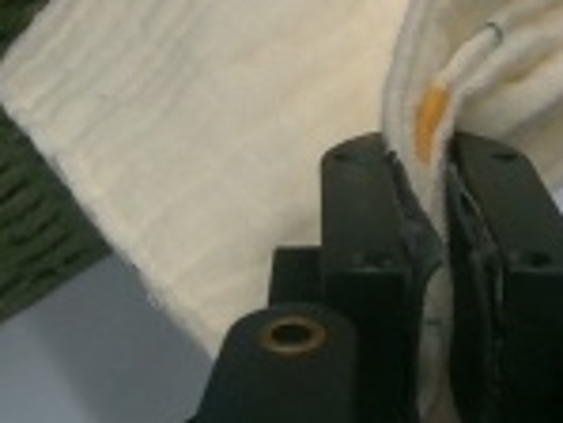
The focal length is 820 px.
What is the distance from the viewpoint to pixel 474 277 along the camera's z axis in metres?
0.083

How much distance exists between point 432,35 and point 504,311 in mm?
49

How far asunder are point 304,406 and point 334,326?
1.1cm

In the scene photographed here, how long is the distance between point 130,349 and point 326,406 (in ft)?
0.801

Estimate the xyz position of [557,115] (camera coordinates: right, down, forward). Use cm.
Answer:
(4.5, -1.6, 13.0)

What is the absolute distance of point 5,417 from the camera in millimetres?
297

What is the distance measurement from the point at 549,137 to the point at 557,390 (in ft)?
0.218

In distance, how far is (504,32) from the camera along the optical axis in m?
0.115

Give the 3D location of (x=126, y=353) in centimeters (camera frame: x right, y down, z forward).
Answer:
(-5.4, 4.9, 29.8)

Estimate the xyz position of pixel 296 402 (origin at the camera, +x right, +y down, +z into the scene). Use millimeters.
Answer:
(1, 14, 64)

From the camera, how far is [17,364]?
30.9cm

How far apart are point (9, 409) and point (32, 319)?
0.036 meters

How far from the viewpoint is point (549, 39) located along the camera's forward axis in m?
0.116

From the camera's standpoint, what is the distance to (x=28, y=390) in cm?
30.1

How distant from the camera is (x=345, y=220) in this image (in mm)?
87

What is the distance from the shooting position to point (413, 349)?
0.080m

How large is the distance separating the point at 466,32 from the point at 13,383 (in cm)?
24.1

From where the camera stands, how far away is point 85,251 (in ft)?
1.051
